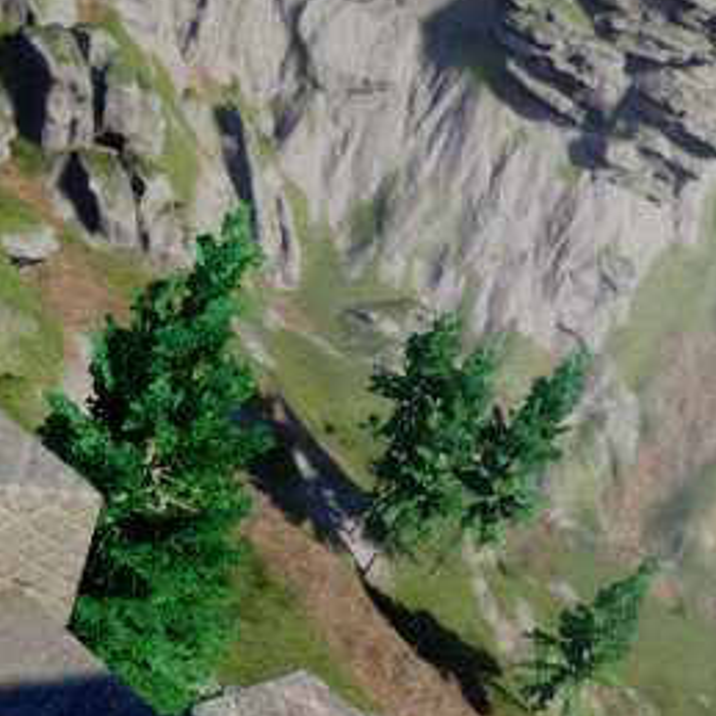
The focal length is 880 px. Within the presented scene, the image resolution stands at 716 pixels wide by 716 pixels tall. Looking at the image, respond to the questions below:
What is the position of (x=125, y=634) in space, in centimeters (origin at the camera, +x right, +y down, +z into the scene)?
(-430, 513, 1571)

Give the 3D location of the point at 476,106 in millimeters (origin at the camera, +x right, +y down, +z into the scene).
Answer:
(10461, -20789, 83687)

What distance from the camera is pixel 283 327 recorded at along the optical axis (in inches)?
2764

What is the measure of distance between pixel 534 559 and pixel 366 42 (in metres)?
45.8

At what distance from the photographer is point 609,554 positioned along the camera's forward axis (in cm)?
6952

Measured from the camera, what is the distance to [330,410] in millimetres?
62898

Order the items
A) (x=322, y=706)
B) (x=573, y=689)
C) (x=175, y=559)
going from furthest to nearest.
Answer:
(x=573, y=689)
(x=175, y=559)
(x=322, y=706)

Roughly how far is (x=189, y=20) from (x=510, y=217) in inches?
1220

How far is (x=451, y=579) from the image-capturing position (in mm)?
51016

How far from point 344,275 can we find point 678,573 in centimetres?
3831

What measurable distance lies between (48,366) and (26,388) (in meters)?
2.76

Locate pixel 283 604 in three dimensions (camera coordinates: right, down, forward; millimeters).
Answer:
(-3265, 10830, 37371)

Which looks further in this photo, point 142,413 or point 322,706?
point 142,413

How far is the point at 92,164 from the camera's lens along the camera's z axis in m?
49.1

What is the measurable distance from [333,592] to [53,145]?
91.2ft

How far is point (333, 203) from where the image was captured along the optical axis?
8176 centimetres

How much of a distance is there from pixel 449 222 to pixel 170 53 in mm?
26505

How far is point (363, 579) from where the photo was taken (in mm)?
43756

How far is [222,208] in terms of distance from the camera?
6965 cm

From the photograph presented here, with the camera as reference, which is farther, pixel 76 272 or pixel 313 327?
pixel 313 327

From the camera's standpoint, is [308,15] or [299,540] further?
[308,15]

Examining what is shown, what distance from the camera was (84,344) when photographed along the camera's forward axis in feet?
117

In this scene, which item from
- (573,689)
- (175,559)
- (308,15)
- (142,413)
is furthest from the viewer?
(308,15)
